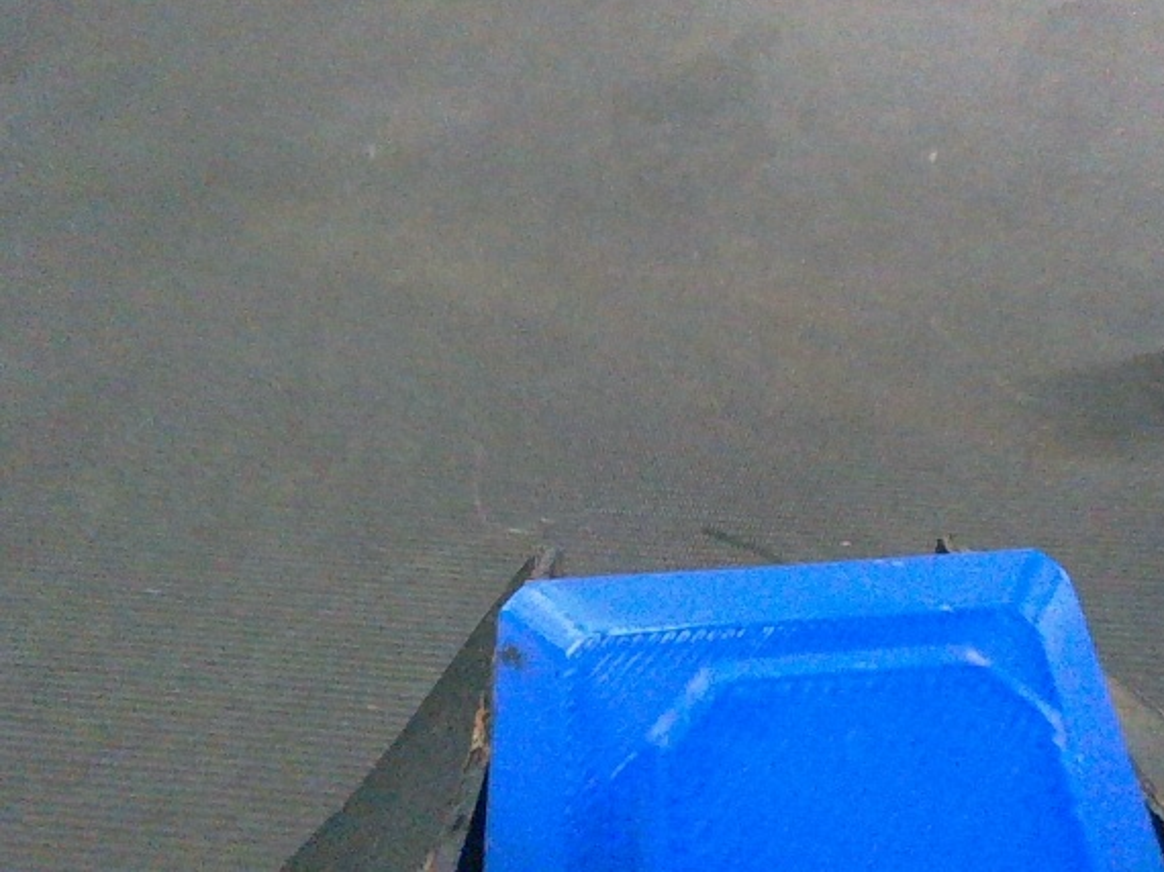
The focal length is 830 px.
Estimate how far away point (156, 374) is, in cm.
32.2
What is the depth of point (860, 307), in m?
0.34
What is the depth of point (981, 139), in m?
0.44
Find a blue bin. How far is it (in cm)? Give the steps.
Location: (895, 713)
Edges: (497, 711), (1111, 711)
Span in the image = 1111 − 497 = 614 px
Real span ≈ 4.7 cm
Distance = focal length × real span / span in the image = 830 × 4.7 / 614 = 6.4 cm
